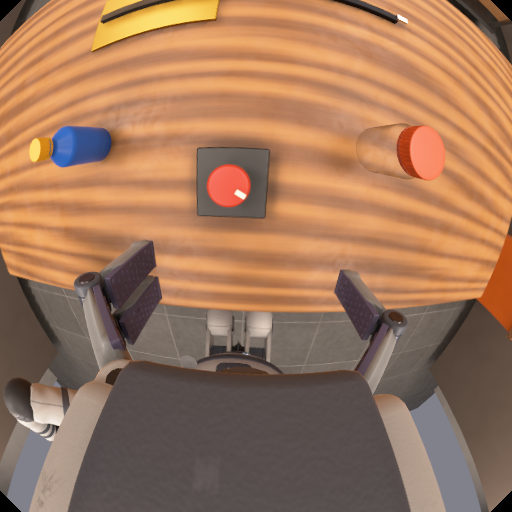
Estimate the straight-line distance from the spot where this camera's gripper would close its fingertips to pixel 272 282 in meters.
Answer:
0.215

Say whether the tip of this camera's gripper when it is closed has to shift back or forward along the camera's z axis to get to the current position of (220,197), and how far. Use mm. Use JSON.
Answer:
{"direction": "forward", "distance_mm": 88}

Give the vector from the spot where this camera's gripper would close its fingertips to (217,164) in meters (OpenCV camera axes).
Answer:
(-0.041, -0.124, 0.102)

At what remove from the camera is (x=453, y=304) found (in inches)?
61.22

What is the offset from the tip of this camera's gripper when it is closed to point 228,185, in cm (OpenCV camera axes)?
(-2.4, -8.9, 8.2)

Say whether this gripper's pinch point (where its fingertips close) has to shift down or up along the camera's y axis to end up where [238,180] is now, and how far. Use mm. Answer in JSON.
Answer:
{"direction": "up", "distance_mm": 93}

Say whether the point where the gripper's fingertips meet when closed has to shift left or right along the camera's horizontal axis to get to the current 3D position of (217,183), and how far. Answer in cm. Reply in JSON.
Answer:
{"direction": "left", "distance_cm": 3.6}

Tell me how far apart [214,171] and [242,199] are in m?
0.043

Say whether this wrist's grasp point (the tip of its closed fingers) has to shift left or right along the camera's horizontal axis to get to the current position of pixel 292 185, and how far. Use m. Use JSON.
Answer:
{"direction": "right", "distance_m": 0.056}

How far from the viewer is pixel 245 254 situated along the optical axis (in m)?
0.319

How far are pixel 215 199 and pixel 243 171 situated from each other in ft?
0.142

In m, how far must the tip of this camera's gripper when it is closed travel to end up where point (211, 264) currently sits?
0.205

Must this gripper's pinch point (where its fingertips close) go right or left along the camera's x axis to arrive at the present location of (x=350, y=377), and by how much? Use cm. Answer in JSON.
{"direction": "right", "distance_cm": 1.7}

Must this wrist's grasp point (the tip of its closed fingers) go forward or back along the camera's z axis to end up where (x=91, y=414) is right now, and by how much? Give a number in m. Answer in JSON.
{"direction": "back", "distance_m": 0.108}

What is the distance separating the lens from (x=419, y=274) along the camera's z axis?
34.2cm

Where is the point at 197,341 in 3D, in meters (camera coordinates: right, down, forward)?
(-0.494, 0.723, 1.622)

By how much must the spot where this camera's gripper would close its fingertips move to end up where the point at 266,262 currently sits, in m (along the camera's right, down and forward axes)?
(0.022, -0.003, 0.194)

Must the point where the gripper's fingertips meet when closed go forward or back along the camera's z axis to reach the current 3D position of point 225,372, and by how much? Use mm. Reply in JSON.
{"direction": "back", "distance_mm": 110}

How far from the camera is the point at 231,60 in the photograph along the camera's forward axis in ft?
0.628

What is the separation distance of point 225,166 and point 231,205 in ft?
0.143
